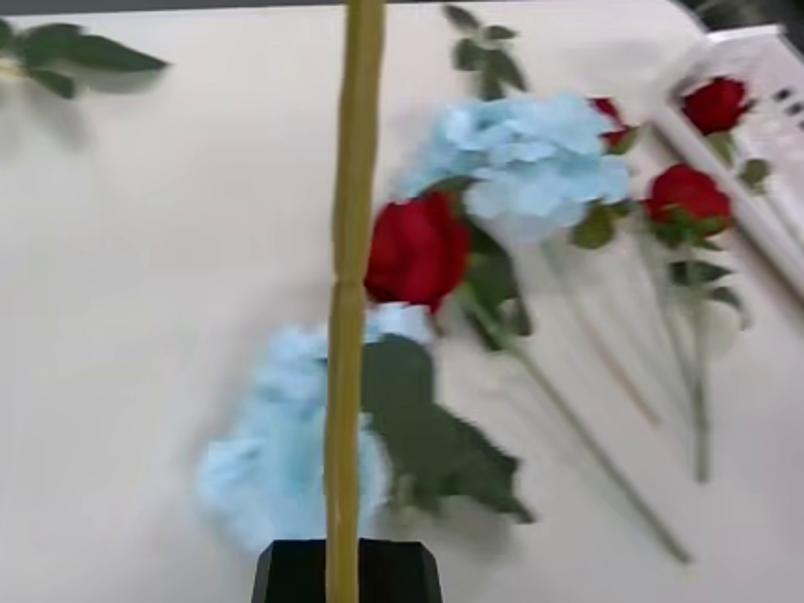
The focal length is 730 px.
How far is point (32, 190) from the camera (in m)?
0.410
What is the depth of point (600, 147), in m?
0.529
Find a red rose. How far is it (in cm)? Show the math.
Pixel: (721, 105)
Edges: (691, 122), (746, 90)
Span in the image = sqrt((746 - 691)^2 + (122 - 90)^2) = 64 px
Real span ≈ 7.4 cm
Distance = focal length * real span / span in the image = 730 * 7.4 / 64 = 84.4 cm
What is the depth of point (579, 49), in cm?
90.7
